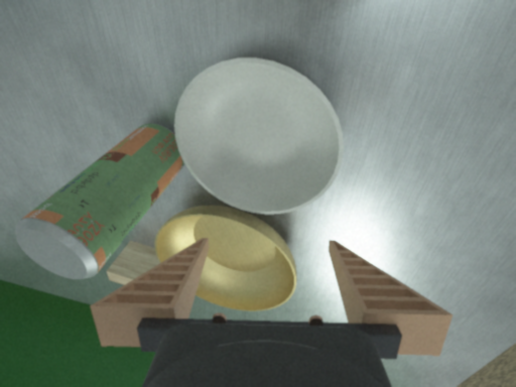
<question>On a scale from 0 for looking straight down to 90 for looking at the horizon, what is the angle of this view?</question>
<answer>41 degrees.</answer>
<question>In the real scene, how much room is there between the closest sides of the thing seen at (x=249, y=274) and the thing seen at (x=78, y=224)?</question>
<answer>2.9 centimeters.</answer>
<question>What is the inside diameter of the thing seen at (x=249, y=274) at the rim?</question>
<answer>15.2 centimeters.</answer>
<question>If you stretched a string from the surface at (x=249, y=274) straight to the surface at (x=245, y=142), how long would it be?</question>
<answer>18.4 centimeters.</answer>
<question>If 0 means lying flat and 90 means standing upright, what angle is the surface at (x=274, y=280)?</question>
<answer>43 degrees.</answer>
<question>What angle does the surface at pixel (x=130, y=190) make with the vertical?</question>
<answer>0 degrees.</answer>
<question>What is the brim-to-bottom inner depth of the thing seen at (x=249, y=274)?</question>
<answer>3.6 centimeters.</answer>
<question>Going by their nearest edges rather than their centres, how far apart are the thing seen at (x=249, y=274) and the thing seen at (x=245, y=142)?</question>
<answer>0.6 centimeters.</answer>
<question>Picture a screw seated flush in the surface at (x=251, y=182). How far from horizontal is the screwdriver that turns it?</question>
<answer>55 degrees.</answer>
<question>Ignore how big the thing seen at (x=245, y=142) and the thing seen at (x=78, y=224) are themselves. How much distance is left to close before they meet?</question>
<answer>1.1 centimeters.</answer>
